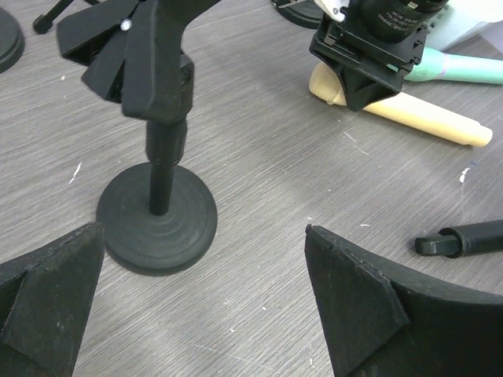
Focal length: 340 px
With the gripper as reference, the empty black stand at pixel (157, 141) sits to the left.
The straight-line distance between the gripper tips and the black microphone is 0.342 m.
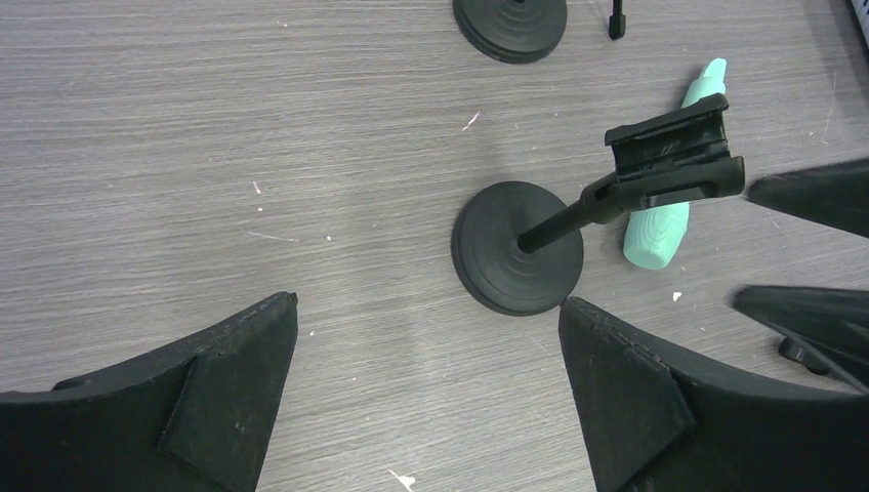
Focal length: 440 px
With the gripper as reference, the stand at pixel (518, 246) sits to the right.
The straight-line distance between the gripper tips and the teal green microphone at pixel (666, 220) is 0.284 m.
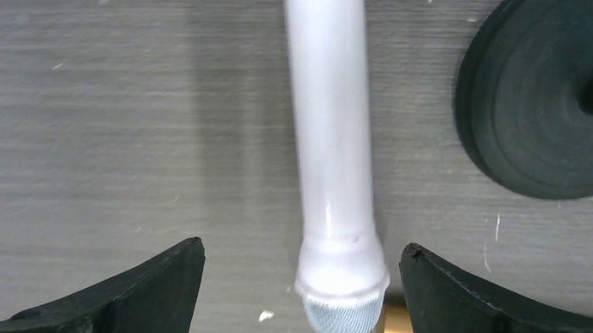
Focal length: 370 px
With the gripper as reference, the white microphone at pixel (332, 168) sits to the right.
